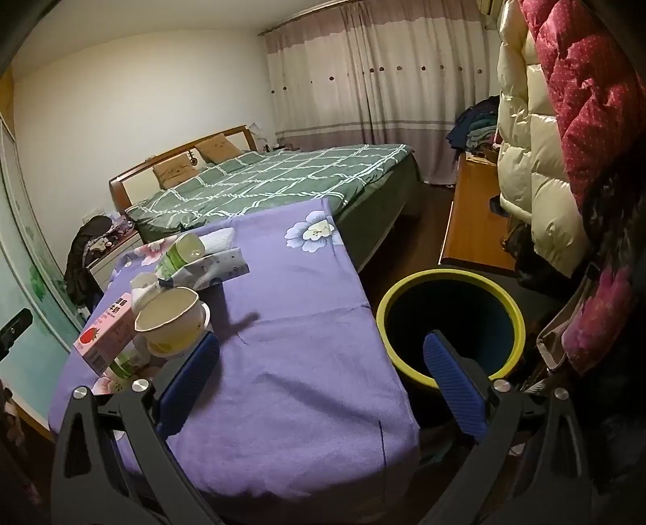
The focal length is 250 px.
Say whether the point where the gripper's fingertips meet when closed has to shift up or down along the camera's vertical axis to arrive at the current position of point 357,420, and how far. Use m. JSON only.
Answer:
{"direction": "down", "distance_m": 0.100}

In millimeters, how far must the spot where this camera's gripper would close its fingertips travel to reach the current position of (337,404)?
118

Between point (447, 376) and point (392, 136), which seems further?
point (392, 136)

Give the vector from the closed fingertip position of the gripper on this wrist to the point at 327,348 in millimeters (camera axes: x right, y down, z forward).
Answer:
(6, 55, 130)

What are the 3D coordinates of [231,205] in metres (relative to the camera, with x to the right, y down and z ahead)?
(-0.513, -0.336, 1.329)

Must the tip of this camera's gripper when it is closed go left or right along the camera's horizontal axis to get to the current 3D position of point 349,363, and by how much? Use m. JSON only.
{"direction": "right", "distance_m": 0.028}

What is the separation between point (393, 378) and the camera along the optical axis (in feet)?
0.68

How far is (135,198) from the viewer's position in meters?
1.87

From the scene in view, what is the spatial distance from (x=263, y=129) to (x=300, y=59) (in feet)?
3.81

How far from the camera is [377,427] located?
0.570 ft

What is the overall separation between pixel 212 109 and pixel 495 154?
2.98 meters

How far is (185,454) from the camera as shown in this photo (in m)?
0.16

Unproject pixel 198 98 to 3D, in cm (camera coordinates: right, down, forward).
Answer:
(-144.4, -195.5, 218.1)

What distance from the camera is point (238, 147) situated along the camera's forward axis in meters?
2.79

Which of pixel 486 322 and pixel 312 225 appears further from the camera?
pixel 312 225

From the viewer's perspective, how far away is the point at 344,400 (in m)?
0.20

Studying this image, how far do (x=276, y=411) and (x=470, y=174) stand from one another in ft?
4.95

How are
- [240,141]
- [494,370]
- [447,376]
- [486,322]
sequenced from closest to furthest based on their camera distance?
[447,376], [494,370], [486,322], [240,141]

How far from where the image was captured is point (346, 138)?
2.90m

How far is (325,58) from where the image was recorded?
2360 millimetres

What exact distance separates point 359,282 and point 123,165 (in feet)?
8.63

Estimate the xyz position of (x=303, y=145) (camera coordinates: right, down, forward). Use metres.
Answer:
(-0.241, -1.681, 3.241)

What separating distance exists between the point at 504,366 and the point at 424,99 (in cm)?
289.3

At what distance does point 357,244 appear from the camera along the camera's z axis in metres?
1.17

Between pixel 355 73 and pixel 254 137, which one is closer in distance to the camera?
pixel 355 73

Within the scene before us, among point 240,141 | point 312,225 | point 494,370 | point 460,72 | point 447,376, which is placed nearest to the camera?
point 447,376

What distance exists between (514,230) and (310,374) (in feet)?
2.18
